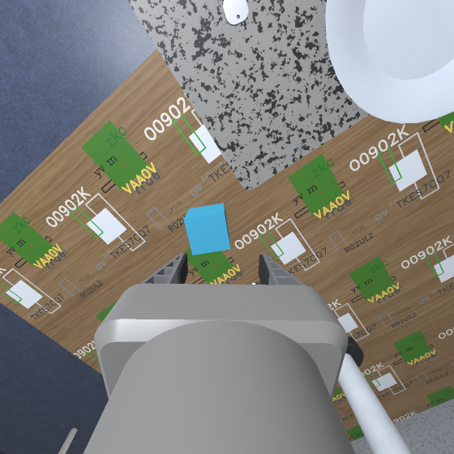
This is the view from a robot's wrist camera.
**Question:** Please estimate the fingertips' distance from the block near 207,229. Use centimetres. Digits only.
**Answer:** 11

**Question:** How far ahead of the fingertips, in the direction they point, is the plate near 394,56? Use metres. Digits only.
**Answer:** 0.16

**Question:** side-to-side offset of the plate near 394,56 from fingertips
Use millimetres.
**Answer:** right: 207

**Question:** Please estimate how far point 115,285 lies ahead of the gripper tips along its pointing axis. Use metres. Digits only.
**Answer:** 0.16

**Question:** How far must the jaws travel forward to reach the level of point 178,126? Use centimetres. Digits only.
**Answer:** 16

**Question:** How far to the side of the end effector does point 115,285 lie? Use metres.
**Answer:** left: 0.19

